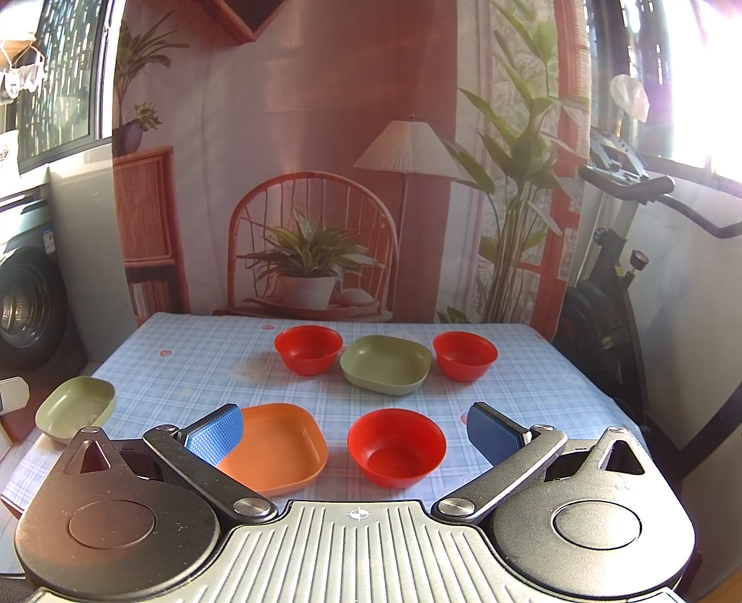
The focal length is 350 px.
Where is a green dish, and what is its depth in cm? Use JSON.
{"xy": [377, 363], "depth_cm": 61.7}
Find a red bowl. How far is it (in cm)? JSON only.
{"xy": [395, 446], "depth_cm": 43.2}
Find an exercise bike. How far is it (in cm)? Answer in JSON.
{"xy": [596, 329], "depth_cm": 84.3}
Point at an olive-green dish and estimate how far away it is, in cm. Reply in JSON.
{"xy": [83, 400], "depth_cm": 45.2}
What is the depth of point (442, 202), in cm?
76.4
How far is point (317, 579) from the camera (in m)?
0.040
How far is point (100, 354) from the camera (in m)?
1.333
